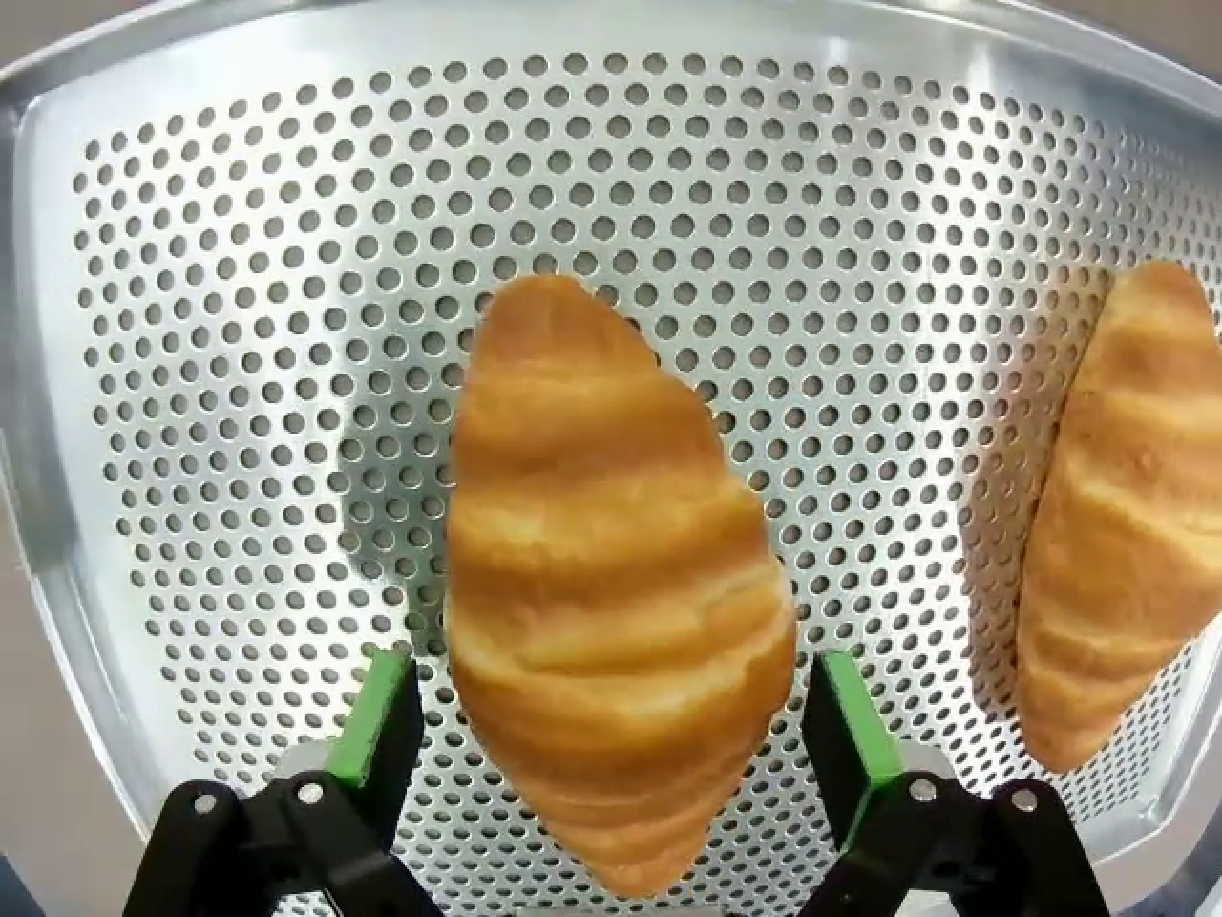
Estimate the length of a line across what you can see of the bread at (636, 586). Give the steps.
Physical size: about 6.3 cm
Endpoints: (450, 583), (789, 590)
Size in pixels = sqrt((789 - 450)^2 + (590 - 583)^2) = 339 px
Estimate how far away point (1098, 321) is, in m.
0.144
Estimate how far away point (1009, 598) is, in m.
0.171
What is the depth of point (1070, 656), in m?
0.145
